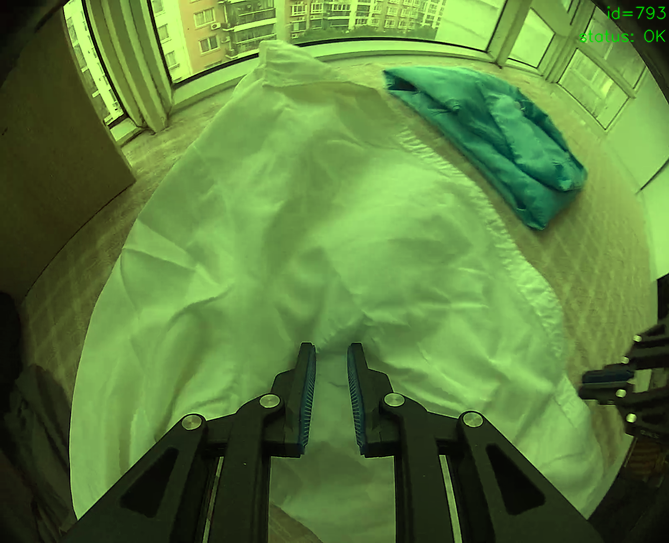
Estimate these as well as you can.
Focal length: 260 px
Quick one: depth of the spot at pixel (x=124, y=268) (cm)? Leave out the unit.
13.1
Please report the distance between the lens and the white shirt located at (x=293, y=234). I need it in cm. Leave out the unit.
15.1
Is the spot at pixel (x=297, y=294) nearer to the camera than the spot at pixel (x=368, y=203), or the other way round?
spot at pixel (x=297, y=294)
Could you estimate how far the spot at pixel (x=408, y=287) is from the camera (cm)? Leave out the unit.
13.9
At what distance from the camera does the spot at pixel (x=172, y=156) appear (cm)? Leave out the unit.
18.9
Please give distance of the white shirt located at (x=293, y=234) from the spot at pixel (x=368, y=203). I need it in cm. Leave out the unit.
5.4
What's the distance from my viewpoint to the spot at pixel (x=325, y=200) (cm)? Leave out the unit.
16.6
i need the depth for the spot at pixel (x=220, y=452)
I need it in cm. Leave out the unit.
6.4
